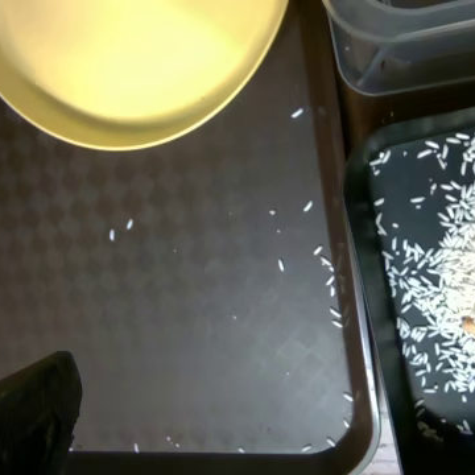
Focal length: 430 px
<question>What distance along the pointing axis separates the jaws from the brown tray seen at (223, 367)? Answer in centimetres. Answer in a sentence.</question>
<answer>Moving straight along its axis, the tool tip reaches the level of the brown tray seen at (223, 367) after 13 centimetres.</answer>
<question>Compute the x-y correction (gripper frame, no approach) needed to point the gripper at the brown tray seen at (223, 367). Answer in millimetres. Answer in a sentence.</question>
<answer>The sideways and vertical offset from the gripper's axis to the brown tray seen at (223, 367) is 37 millimetres left and 106 millimetres down.</answer>
